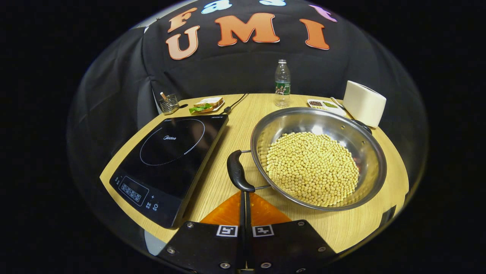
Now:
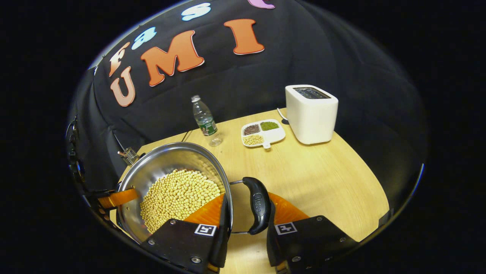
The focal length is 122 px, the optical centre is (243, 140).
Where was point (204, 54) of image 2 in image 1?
[280, 35]
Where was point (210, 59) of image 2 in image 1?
[283, 41]
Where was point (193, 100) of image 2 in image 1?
[280, 62]
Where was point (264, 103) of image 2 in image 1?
[319, 90]
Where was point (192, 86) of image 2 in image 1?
[262, 57]
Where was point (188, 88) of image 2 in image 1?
[257, 56]
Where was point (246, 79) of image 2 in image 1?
[311, 66]
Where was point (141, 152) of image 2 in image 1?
[182, 103]
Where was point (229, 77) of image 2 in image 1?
[298, 60]
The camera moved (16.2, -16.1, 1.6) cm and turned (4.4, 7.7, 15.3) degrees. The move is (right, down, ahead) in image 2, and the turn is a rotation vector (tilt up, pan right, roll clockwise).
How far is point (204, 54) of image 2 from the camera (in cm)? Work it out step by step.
Same point in image 1: (280, 35)
Lens distortion: too large to triangulate
Estimated depth: about 42.6 cm
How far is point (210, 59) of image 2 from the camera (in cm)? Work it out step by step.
Same point in image 1: (283, 41)
Lens distortion: too large to triangulate
Estimated depth: about 45.2 cm
